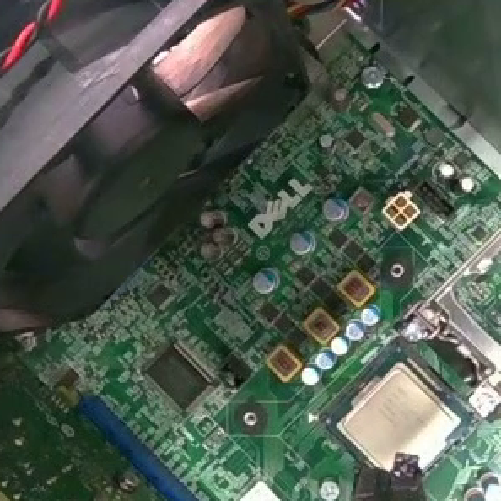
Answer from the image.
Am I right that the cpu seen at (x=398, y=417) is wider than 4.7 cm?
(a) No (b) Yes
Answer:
(a) No
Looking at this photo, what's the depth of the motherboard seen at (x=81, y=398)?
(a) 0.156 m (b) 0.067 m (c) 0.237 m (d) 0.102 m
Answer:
(c) 0.237 m
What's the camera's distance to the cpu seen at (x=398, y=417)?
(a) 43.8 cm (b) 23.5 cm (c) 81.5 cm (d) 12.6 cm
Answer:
(b) 23.5 cm
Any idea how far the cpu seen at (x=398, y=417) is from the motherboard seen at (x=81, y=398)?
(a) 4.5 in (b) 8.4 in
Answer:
(a) 4.5 in
